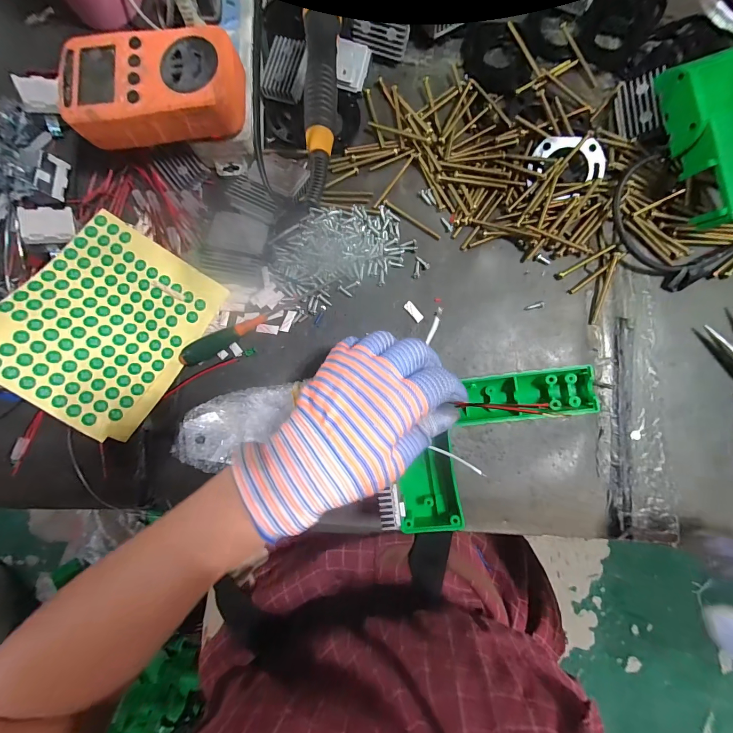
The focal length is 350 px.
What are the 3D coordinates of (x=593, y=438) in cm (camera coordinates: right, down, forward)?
(17.9, 5.7, 27.4)

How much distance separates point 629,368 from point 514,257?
0.13m

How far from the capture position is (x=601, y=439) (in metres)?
0.27

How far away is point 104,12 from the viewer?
31.9cm

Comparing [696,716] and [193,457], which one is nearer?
[193,457]

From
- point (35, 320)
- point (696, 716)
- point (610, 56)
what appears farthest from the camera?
point (696, 716)

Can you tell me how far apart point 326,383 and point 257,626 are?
0.873 feet

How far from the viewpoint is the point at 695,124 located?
241 mm

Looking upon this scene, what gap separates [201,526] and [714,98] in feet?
1.42

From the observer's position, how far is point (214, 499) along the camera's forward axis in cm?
20.8

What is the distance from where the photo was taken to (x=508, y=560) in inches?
14.33

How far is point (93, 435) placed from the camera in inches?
10.39

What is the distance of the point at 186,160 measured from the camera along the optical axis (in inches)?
11.71

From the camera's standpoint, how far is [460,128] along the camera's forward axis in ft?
0.98

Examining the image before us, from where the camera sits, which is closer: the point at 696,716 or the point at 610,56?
the point at 610,56

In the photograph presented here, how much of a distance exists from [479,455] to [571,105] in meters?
0.30

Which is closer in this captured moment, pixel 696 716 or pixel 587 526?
pixel 587 526

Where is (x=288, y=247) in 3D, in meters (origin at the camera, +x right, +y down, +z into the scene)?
(-0.067, -0.102, 0.296)

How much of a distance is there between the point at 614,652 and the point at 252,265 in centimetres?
136.4

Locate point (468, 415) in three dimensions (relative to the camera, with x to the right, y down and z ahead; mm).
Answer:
(76, 37, 258)

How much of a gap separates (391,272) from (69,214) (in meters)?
0.28

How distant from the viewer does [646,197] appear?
0.921ft

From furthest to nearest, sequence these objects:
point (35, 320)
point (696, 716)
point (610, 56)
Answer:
1. point (696, 716)
2. point (610, 56)
3. point (35, 320)
